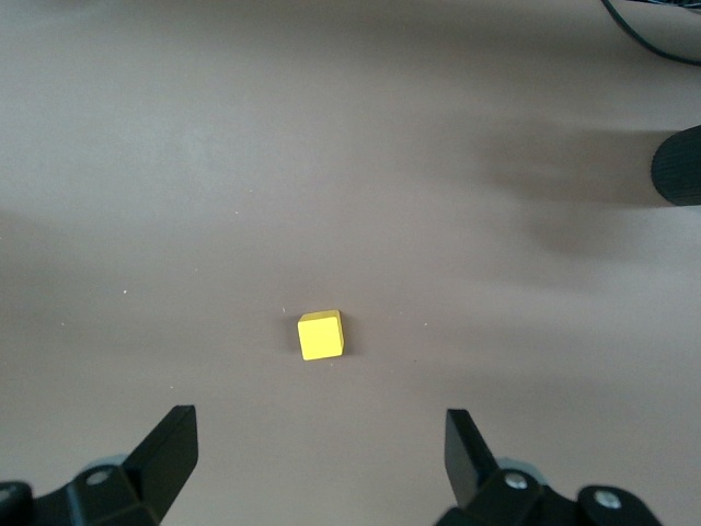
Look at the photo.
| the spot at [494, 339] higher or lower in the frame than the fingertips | higher |
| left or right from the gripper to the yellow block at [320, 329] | left |
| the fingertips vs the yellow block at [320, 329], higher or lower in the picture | lower |
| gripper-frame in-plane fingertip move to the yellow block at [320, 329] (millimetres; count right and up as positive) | -27, -62 |
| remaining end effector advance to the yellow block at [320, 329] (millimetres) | 358 |
